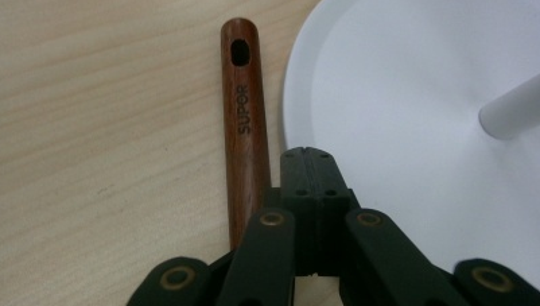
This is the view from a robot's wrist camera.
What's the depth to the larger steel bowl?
no larger steel bowl visible
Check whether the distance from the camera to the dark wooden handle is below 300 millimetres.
yes
